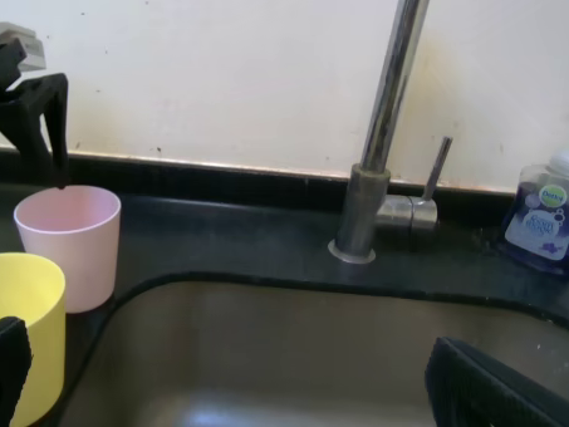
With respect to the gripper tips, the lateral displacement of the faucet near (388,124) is 116 mm to the right.
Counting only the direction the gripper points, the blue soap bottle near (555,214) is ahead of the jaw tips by 264 mm.
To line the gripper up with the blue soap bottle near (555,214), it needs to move 289 mm to the right.
